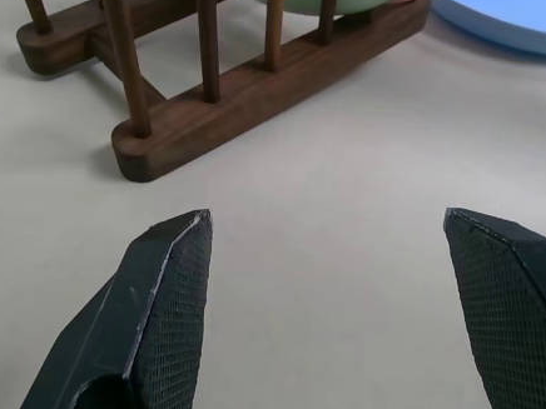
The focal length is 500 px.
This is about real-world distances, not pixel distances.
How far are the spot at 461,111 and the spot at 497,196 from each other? Estimated: 0.074 m.
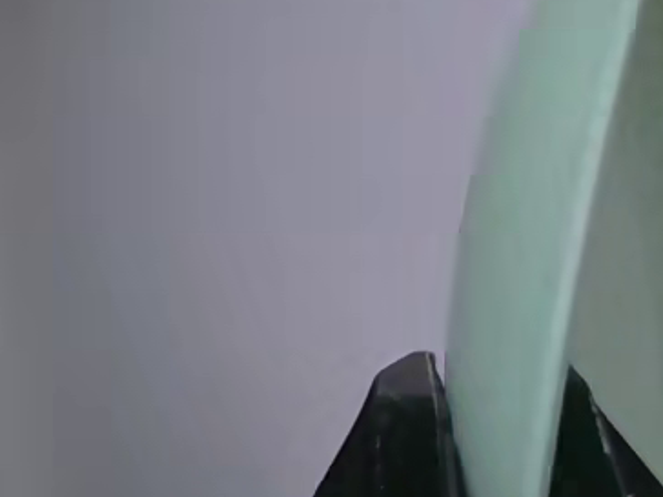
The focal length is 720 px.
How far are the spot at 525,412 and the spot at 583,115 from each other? Estimated: 0.027 m.
